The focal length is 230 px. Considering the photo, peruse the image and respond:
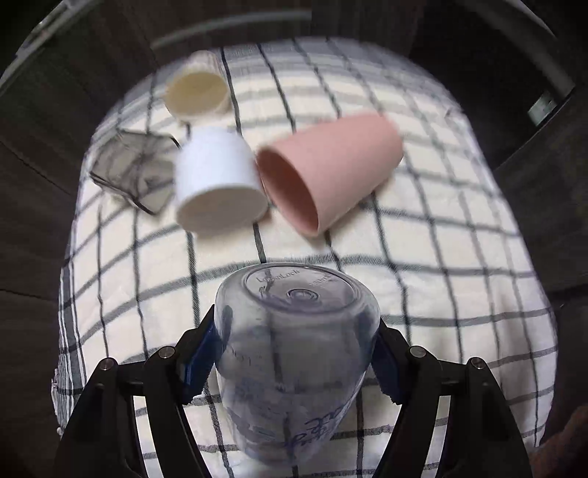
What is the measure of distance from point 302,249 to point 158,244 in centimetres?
12.9

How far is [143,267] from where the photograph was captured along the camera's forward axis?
0.174 meters

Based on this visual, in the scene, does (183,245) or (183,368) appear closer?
(183,368)

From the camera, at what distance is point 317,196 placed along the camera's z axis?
12.3 centimetres

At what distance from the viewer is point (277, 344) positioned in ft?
0.219

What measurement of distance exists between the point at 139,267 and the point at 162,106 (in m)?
0.230

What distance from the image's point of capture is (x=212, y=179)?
12.2cm

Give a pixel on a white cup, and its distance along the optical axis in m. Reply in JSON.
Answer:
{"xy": [217, 180], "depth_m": 0.122}

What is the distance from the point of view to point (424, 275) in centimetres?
17.3

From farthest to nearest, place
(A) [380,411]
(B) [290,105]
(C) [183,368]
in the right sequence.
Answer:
(B) [290,105] > (A) [380,411] > (C) [183,368]

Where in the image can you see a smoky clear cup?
(132, 173)

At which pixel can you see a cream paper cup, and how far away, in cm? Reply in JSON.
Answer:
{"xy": [197, 92], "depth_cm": 18.6}

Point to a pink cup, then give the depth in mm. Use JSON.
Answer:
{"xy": [331, 173], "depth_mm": 123}

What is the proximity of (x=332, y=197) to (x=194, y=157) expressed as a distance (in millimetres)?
94

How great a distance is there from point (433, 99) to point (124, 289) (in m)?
0.463

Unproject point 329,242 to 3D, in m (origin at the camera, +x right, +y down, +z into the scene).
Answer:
(0.030, -0.006, 0.180)

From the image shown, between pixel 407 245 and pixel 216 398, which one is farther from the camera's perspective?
pixel 407 245

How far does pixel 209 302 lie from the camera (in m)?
0.168

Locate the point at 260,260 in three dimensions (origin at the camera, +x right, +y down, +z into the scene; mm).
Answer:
(-25, 8, 177)

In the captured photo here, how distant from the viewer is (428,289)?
6.66 inches

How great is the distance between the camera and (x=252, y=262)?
0.177 metres
